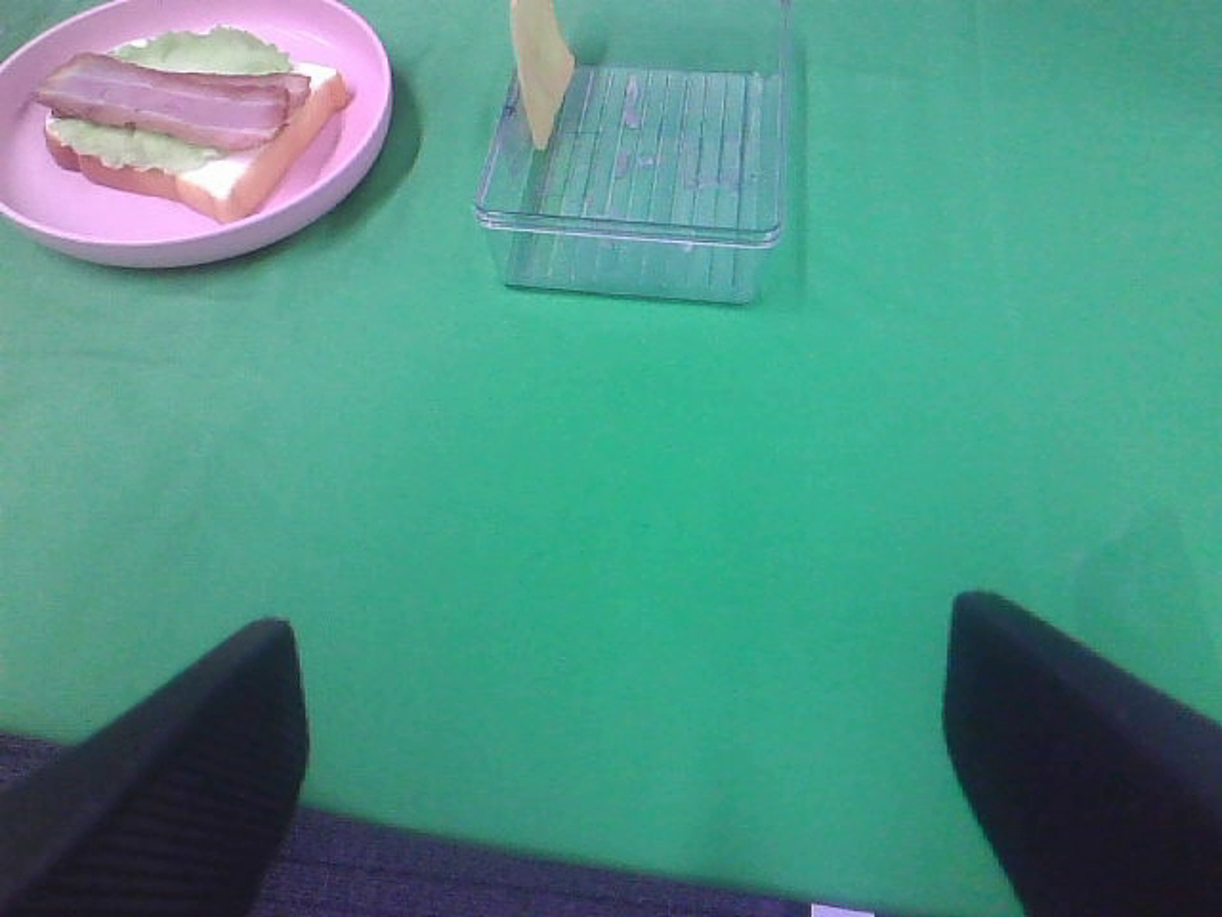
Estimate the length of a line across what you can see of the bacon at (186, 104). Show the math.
Actual span ~ 13.1 cm
Edge pixels: (39, 89), (286, 115)
Span in the image = sqrt((286 - 39)**2 + (115 - 89)**2) = 248 px
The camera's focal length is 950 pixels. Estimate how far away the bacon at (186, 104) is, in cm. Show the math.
Depth = focal length * actual span / span in the image = 950 * 13.1 / 248 = 50.2 cm
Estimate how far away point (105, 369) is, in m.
0.423
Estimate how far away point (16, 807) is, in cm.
7.8
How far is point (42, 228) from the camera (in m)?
0.431
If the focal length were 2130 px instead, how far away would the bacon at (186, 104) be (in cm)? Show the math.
Depth = focal length * actual span / span in the image = 2130 * 13.1 / 248 = 112.5 cm
